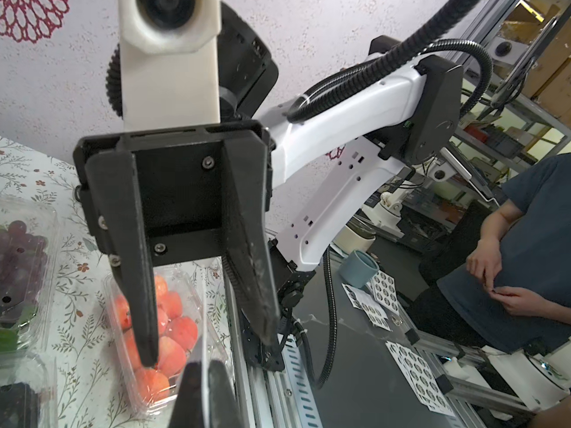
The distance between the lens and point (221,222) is 5.9 inches.
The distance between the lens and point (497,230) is 49.9 inches.
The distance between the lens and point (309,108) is 9.8 inches.
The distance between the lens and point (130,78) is 4.8 inches.
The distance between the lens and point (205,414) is 2.5 inches.
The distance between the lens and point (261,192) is 5.2 inches.
